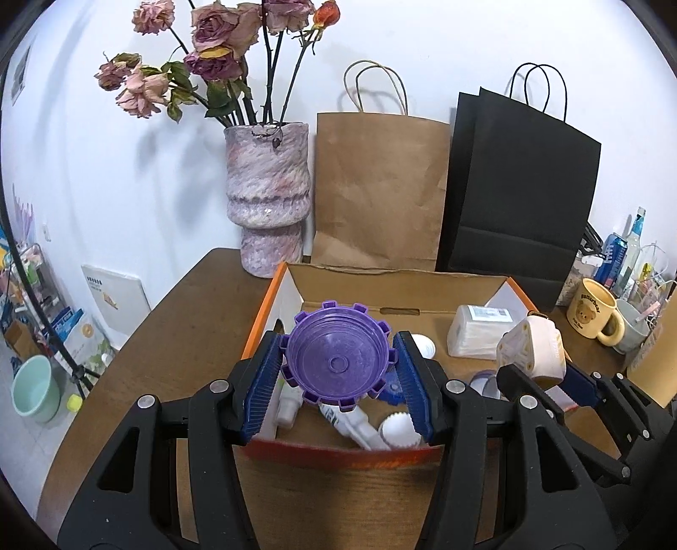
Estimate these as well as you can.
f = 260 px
Prompt: distance the wooden table at pixel (190, 305) and the vase at pixel (266, 195)
In inches, please.
Response: I'd say 8 inches.

Prompt: In the actual world, pixel (140, 126) is how far from the cardboard box at pixel (393, 291), in inches?
Response: About 25 inches.

Prompt: Depth reading at pixel (482, 352), in inches?
Response: Roughly 11 inches from the viewpoint.

Prompt: How far is the wooden table at pixel (190, 305) from me, looking through this camera, in inches?
Response: I'd say 13 inches.

